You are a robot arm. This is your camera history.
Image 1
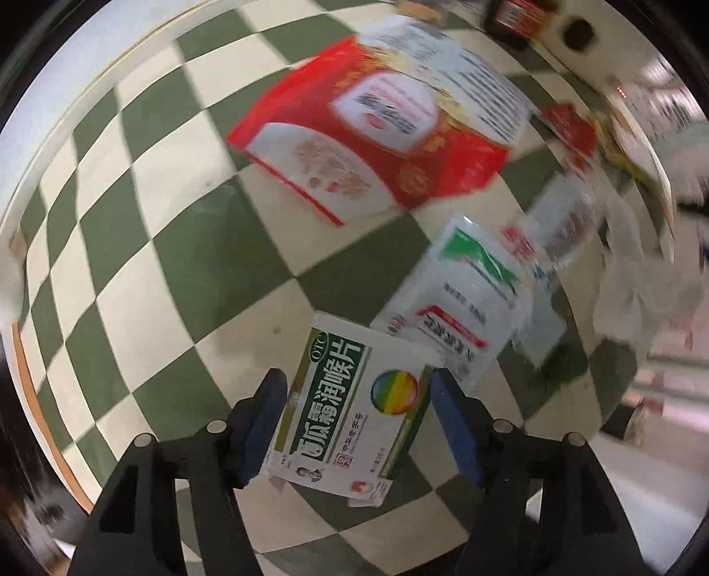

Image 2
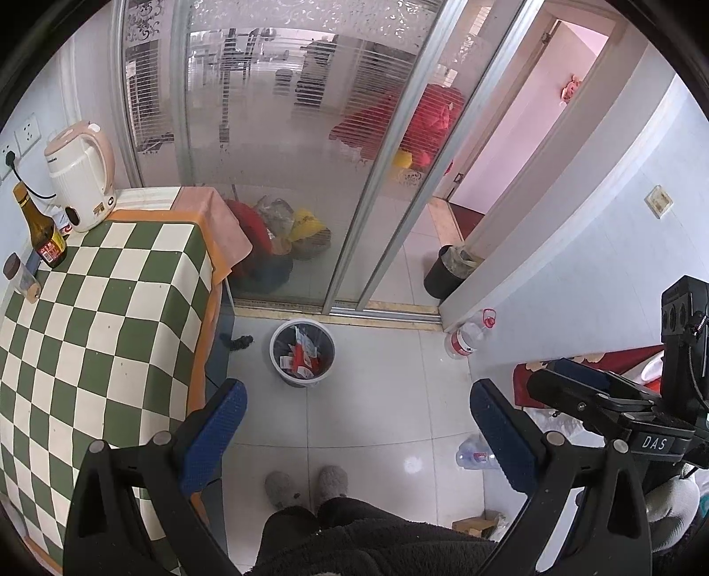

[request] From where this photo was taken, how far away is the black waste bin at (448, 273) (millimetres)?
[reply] I'd say 1406 mm.
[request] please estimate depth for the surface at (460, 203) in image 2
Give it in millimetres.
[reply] That's 2256 mm.
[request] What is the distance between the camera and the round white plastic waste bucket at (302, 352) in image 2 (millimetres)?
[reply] Looks like 969 mm.
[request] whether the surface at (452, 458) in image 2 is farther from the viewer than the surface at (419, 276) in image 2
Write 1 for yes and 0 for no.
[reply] 0
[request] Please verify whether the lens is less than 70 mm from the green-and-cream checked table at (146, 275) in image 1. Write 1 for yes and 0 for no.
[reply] 0
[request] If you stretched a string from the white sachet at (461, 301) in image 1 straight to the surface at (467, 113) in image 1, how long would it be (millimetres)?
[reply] About 132 mm.
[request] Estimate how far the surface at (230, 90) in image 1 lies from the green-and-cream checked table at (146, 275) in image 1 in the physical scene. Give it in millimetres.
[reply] Estimated: 145 mm.
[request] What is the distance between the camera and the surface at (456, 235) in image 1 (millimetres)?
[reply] About 143 mm from the camera.
